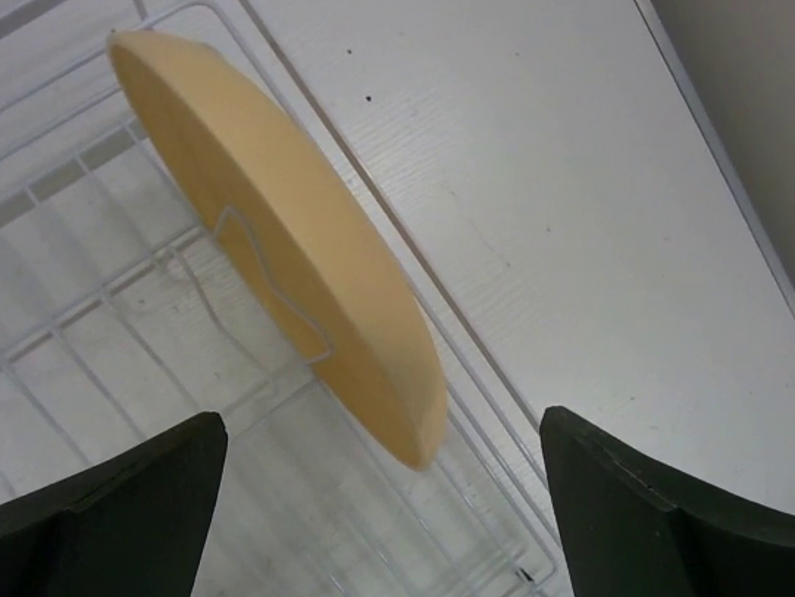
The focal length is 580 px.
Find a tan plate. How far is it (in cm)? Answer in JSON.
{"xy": [231, 147], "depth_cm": 14.4}
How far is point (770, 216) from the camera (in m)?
0.443
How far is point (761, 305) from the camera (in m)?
0.429
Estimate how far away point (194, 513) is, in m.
0.126
